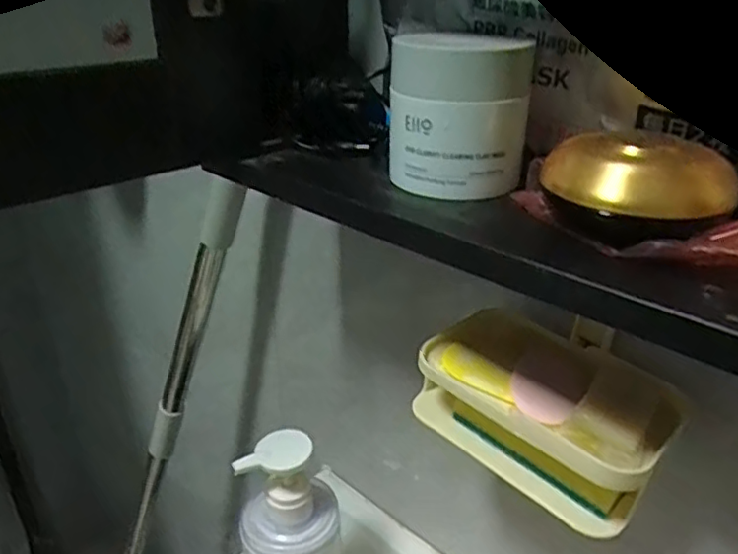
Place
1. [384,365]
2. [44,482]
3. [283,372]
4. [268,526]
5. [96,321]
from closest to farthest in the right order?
1. [268,526]
2. [384,365]
3. [283,372]
4. [96,321]
5. [44,482]

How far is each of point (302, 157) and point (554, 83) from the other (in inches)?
6.05

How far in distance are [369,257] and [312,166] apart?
5.51 inches

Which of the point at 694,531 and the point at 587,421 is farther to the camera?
the point at 694,531

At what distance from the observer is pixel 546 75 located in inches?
12.77

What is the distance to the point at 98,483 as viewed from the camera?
1.28m

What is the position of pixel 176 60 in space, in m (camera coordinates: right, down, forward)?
(-0.100, -0.112, 0.317)

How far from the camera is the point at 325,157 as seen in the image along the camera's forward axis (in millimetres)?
377

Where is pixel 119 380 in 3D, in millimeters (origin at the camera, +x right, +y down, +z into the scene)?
(-451, 188, 1104)

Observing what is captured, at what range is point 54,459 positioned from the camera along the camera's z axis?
1.21 m

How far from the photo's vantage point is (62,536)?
1.33 m

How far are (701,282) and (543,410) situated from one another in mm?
120

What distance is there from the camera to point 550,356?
0.36m

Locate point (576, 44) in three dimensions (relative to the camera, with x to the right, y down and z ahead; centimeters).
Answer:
(10.5, -11.7, 30.7)

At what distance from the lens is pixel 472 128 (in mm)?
302

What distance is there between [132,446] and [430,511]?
88.1 cm

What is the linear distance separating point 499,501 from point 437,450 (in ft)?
0.22

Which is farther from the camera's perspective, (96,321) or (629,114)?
(96,321)

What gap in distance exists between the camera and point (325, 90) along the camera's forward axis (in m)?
0.37

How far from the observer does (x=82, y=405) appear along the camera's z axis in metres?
1.14

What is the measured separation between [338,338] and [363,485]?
0.577 feet

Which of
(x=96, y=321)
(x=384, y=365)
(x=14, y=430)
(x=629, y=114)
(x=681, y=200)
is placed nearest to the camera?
(x=681, y=200)
